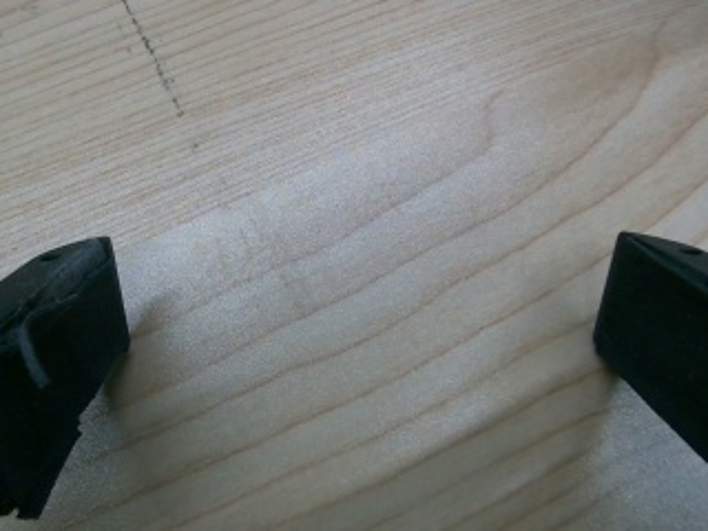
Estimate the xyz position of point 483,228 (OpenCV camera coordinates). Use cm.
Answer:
(3.0, -0.8, 11.2)

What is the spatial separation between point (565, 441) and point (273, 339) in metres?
0.061

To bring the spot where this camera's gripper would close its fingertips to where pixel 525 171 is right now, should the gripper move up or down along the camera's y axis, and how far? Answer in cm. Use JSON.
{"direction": "up", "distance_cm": 2.5}

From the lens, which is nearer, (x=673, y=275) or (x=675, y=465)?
(x=673, y=275)

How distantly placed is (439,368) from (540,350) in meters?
0.022

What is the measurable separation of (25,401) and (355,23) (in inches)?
4.76

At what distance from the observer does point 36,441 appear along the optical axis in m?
0.062

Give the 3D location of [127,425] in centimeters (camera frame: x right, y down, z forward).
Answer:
(-4.5, 3.2, 9.2)

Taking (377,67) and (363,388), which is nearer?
(363,388)

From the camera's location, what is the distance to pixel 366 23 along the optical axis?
13.4cm

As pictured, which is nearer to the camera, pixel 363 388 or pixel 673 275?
pixel 673 275

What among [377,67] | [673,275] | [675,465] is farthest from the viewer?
[377,67]

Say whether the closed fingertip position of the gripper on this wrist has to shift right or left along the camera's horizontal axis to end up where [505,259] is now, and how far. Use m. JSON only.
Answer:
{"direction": "right", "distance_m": 0.030}

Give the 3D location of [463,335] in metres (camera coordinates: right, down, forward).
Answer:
(0.023, 0.015, 0.102)

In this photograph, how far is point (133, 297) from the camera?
101 mm

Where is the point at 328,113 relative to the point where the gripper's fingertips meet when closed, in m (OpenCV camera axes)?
(-0.010, -0.041, 0.010)

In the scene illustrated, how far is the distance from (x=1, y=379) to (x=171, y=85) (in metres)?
0.091

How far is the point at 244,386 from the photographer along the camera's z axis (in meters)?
0.096

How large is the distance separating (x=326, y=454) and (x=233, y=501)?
0.019m

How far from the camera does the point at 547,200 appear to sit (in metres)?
0.116

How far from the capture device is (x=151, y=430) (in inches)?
3.61

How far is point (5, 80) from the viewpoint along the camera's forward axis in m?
0.120

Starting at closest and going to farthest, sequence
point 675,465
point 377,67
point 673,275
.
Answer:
1. point 673,275
2. point 675,465
3. point 377,67

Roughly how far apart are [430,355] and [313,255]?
3.3 centimetres

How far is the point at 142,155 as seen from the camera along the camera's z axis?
114mm

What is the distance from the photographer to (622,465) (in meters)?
0.095

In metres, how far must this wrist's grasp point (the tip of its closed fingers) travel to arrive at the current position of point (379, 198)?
0.018
